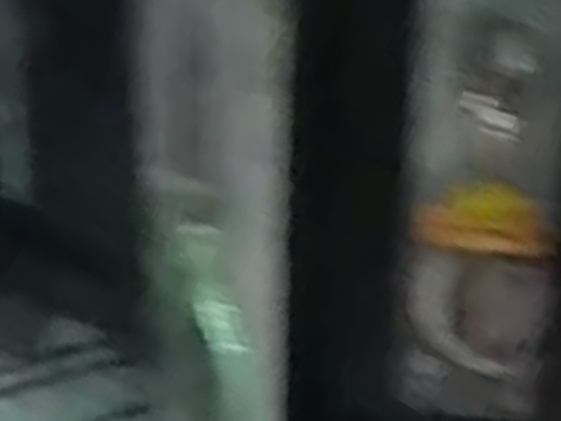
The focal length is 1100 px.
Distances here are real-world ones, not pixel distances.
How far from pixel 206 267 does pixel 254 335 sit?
40mm

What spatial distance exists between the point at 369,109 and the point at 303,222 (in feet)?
0.232

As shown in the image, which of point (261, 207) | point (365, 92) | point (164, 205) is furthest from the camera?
point (365, 92)

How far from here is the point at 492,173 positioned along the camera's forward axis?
48.8cm

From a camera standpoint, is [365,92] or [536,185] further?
[365,92]

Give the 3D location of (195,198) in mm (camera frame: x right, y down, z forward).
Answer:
(-39, -5, 502)

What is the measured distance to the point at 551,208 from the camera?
19.06 inches

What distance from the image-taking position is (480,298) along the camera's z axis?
511 millimetres

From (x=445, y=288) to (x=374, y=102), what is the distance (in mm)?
133

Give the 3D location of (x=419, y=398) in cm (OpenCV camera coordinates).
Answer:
(6.9, 9.2, 53.7)

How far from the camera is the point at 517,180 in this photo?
485 mm

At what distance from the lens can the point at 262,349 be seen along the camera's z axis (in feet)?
1.591

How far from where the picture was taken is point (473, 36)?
1.537 feet

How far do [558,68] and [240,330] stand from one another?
17.9 centimetres

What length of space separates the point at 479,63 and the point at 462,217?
0.233 feet

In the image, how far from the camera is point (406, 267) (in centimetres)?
51.2

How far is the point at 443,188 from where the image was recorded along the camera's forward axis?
494mm

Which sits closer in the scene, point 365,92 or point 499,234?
point 499,234

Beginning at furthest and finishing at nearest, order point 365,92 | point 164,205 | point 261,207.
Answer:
point 365,92 > point 164,205 > point 261,207

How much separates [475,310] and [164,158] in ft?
0.530

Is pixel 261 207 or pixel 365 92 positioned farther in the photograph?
pixel 365 92

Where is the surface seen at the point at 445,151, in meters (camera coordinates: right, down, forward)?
(0.073, -0.026, 0.489)

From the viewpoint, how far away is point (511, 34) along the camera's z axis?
467 mm
